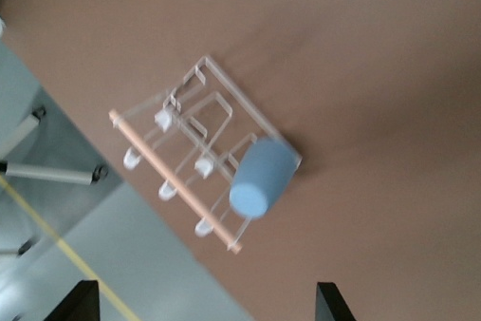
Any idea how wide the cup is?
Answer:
About 0.07 meters.
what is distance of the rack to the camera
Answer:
About 0.63 meters.
